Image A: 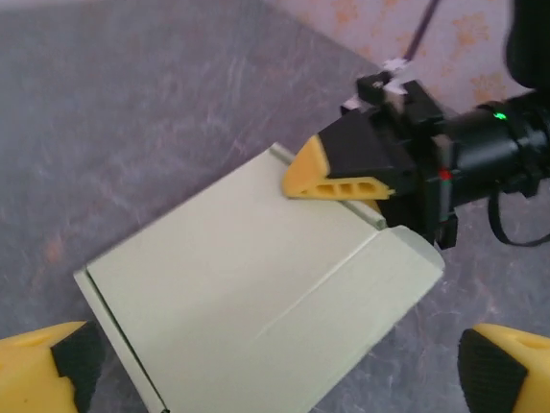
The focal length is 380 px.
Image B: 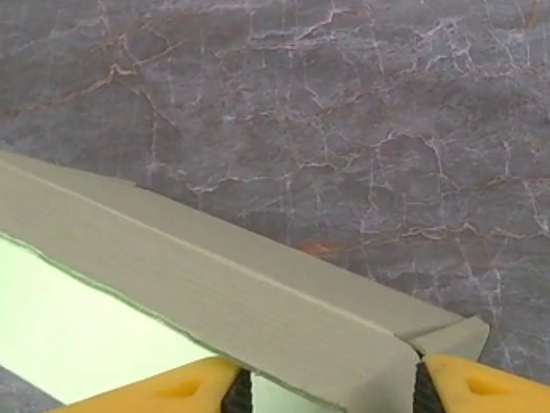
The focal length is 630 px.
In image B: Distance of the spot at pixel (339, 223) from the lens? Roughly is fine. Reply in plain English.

Relative to the camera, the spot at pixel (339, 223) sits at a depth of 233 millimetres.

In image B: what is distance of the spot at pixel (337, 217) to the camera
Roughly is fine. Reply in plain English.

Along the camera's viewing axis, the spot at pixel (337, 217) is 234 millimetres out.

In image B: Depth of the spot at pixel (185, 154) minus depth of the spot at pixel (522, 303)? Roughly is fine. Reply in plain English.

The depth offset of the spot at pixel (185, 154) relative to the spot at pixel (522, 303) is 62 millimetres.

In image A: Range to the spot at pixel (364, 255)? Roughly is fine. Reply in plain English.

In camera coordinates, the spot at pixel (364, 255) has a depth of 202 millimetres.

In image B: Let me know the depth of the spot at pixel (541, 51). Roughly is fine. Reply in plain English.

The camera is separated from the spot at pixel (541, 51) by 214 millimetres.

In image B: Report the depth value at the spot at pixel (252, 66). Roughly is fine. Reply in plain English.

From where the picture was taken, the spot at pixel (252, 66) is about 260 millimetres away.

